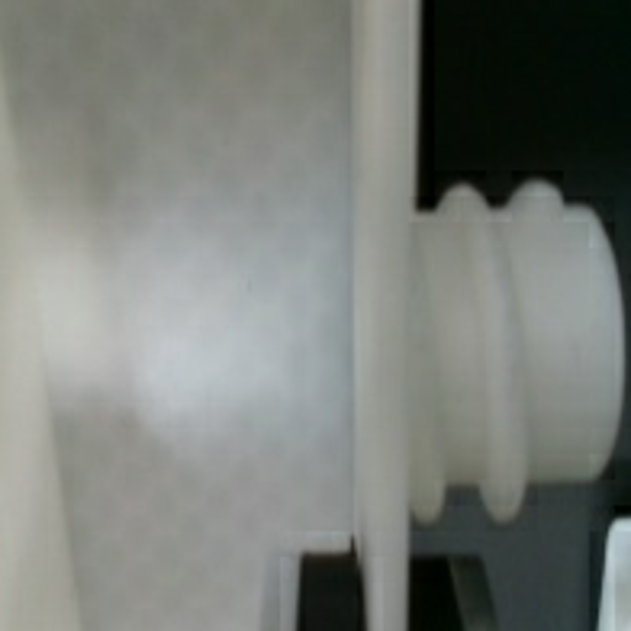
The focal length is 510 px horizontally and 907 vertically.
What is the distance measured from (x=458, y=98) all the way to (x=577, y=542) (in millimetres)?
60

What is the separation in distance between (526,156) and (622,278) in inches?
0.94

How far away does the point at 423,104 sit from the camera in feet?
0.290

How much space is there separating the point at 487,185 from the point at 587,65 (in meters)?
0.020

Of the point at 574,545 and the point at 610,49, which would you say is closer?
the point at 610,49

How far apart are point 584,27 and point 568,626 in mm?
71

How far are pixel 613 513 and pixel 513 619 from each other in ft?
0.080

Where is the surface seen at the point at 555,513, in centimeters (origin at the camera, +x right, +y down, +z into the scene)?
(5.0, 2.3, 10.4)

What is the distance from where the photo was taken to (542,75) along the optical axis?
0.087 meters

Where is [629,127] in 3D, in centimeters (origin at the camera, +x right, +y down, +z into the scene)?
(5.5, -1.9, 8.8)

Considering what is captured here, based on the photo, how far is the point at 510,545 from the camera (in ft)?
0.348

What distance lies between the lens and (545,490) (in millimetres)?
103

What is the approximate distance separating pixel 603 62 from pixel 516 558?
0.058 metres

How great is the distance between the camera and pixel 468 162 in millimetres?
90

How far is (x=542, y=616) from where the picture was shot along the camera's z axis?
0.360 feet

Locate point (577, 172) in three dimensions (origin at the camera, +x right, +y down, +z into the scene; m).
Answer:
(0.047, -0.015, 0.090)

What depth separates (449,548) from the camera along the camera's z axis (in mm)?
107

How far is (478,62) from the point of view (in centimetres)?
8.7

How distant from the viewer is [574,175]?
0.090 m
